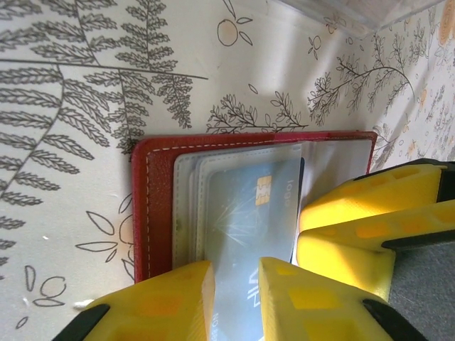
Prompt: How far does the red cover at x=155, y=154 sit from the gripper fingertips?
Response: Distance is 4.8 cm.

